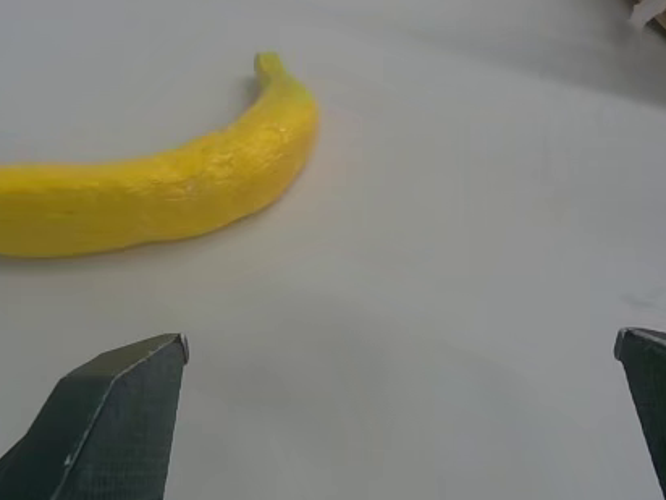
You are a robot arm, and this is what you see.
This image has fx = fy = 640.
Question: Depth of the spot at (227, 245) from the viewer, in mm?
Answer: Approximately 214 millimetres.

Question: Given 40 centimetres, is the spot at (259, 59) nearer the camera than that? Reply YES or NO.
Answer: YES.

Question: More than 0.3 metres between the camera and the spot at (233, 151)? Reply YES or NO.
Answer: NO.

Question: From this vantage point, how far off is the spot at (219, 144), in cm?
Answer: Approximately 20.8 centimetres.

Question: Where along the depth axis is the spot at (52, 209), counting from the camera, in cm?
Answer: Approximately 19.0 centimetres.

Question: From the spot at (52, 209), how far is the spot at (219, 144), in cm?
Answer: Approximately 5.4 centimetres.

